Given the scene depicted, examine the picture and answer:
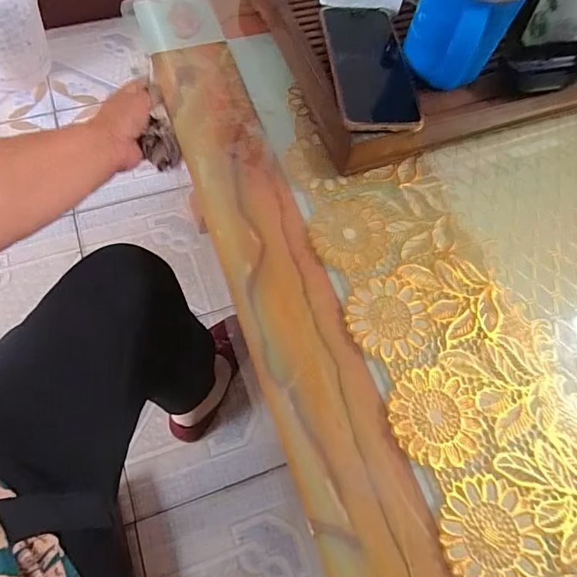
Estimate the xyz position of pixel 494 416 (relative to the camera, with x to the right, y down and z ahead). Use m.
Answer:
(0.169, 0.105, 0.398)

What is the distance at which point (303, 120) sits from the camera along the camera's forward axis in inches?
19.41

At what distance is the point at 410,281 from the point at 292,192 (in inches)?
5.74

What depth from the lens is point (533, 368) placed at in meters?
0.42

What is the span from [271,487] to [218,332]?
0.28m

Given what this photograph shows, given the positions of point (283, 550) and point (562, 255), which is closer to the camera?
point (562, 255)

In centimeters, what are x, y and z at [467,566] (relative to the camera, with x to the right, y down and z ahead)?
(12.8, 20.0, 35.4)

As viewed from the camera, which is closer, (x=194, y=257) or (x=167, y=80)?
(x=167, y=80)

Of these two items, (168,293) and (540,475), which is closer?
(540,475)

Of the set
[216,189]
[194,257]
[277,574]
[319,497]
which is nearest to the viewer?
[319,497]

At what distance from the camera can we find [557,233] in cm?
48.1

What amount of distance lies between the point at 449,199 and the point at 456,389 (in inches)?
7.63

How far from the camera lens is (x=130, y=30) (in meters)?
1.14

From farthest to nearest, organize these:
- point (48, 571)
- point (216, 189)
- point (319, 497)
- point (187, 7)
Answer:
point (187, 7), point (216, 189), point (319, 497), point (48, 571)

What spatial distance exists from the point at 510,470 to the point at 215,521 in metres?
0.53

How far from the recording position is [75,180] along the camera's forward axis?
39.1 cm

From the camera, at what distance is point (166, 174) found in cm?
97.7

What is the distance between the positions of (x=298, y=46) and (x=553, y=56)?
0.27 m

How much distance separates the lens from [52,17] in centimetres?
106.9

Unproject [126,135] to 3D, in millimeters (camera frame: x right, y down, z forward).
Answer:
(-165, -156, 435)

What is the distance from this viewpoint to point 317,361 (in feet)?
1.30

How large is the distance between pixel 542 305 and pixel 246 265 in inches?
11.10

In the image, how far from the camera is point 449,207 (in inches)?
18.60
